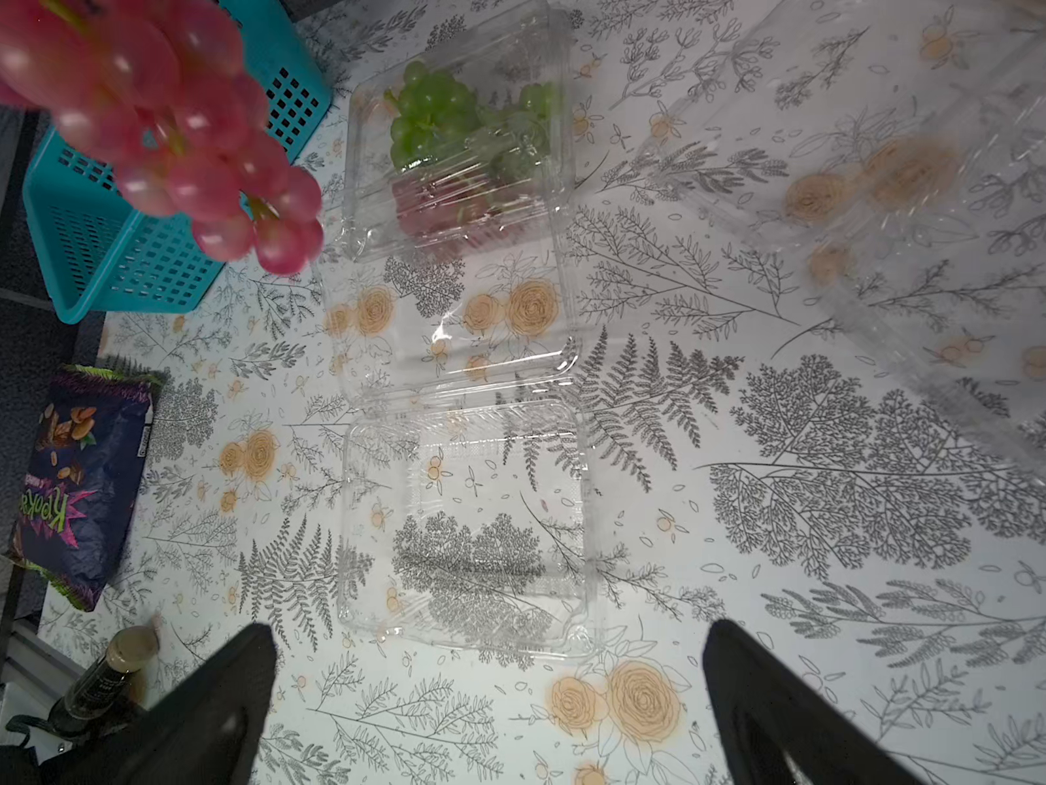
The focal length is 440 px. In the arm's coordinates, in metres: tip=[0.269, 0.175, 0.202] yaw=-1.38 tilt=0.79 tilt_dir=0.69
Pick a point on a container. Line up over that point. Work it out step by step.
Container: at (445, 282)
Going straight down, the gripper lands at: (627, 552)
Gap right in the picture ≈ -0.129 m
Gap up in the picture ≈ 0.189 m
Picture right, in the arm's axes = (cos(yaw), sin(yaw)) = (cos(-1.38), sin(-1.38)) = (0.190, -0.982)
Picture up, in the arm's axes = (-sin(yaw), cos(yaw)) = (0.982, 0.190)
Move = gap right · picture right + gap up · picture up = -0.129 · (0.190, -0.982) + 0.189 · (0.982, 0.190) = (0.161, 0.163) m
New position = tip + move = (0.269, 0.175) + (0.161, 0.163) = (0.430, 0.338) m
Length of the move = √(0.161² + 0.163²) = 0.229 m
Already lined up (within 0.02 m)? 0.229 ≥ 0.02, so no
